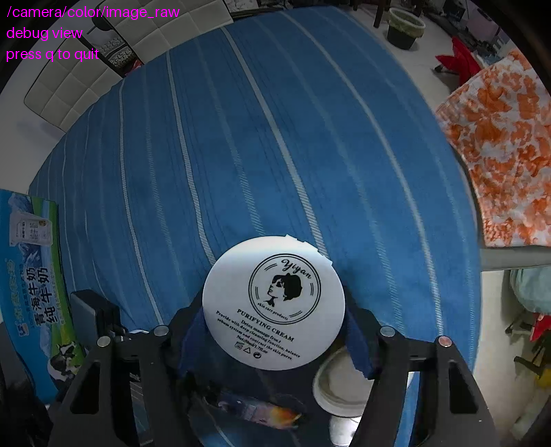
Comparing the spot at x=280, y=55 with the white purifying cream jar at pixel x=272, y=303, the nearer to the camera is the white purifying cream jar at pixel x=272, y=303.
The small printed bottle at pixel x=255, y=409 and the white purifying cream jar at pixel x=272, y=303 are 10.3cm apart.
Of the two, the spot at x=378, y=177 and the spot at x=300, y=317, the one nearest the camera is the spot at x=300, y=317.
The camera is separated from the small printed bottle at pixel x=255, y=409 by 11.5cm.
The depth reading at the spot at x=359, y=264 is 11.8cm.
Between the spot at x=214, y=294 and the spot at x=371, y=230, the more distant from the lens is the spot at x=371, y=230.
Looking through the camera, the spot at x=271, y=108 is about 12.9cm away.
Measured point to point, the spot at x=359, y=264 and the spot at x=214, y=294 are 8.3cm apart.
